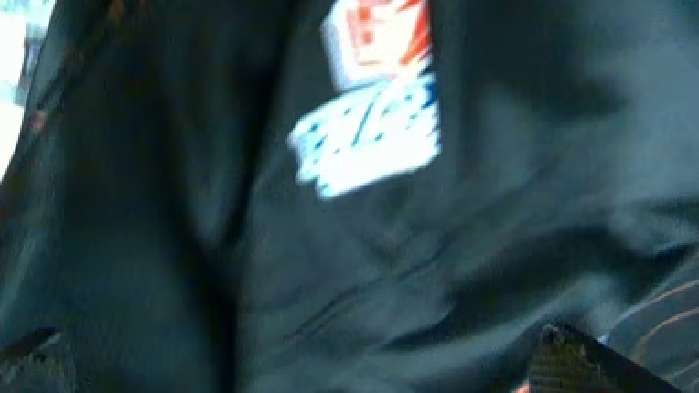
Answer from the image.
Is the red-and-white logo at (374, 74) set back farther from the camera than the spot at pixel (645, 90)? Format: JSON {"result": false}
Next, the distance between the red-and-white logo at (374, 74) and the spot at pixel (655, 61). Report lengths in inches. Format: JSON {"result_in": 3.4}
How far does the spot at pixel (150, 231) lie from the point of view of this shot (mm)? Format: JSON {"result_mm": 157}
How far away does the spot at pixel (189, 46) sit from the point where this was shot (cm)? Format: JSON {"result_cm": 14.1}
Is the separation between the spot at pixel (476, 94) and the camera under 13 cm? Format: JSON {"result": false}
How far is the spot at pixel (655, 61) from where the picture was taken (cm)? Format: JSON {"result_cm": 17.9}
